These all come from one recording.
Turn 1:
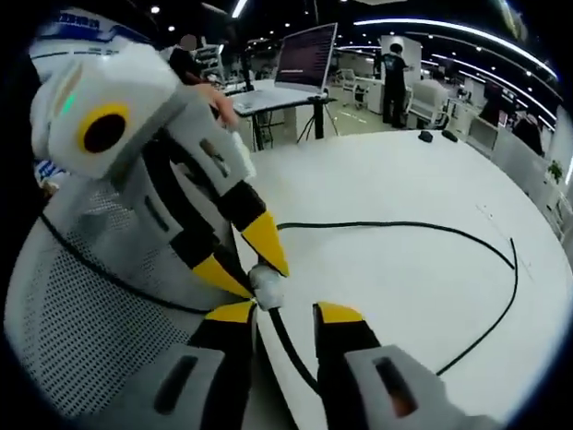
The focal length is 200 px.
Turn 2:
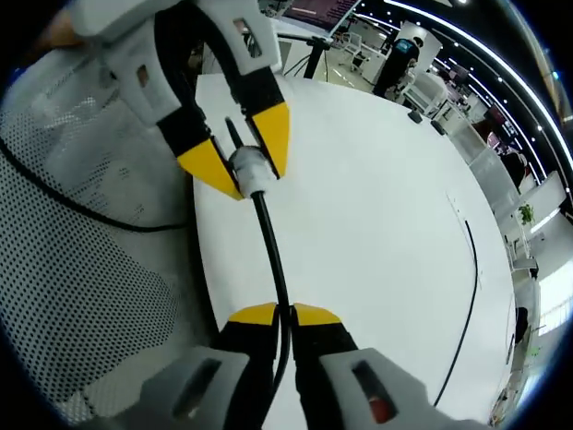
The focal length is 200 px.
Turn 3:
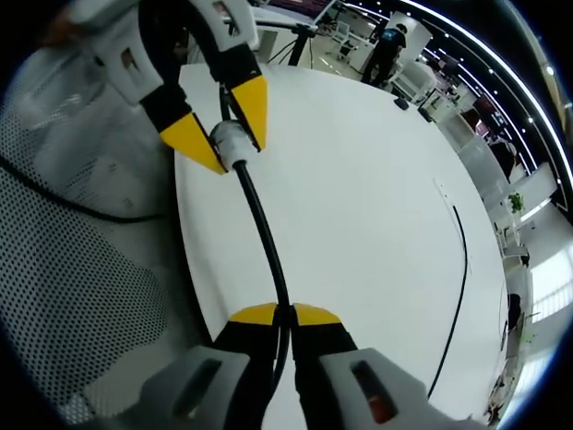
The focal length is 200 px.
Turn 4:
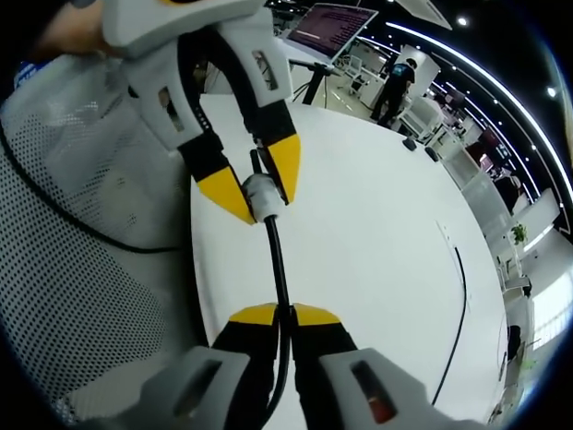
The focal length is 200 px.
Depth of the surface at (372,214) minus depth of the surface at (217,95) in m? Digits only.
-0.084

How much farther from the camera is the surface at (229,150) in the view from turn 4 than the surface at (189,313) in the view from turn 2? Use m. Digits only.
0.157

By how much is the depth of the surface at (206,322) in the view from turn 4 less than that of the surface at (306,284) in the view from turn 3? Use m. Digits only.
0.036

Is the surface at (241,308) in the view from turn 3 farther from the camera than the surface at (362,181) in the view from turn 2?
no

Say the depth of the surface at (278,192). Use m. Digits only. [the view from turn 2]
0.244

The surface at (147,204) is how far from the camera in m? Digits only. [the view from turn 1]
0.100

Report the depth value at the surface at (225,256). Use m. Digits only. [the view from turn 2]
0.189

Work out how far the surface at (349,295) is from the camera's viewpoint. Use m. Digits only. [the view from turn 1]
0.229

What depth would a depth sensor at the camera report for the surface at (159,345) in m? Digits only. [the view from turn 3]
0.121

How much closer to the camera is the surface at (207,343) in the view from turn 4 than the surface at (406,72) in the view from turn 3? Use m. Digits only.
1.617

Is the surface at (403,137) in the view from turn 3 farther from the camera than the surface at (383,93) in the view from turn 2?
no

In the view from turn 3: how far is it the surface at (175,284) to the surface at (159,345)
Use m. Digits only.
0.066

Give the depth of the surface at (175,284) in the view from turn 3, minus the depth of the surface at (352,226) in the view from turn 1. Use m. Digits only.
-0.158

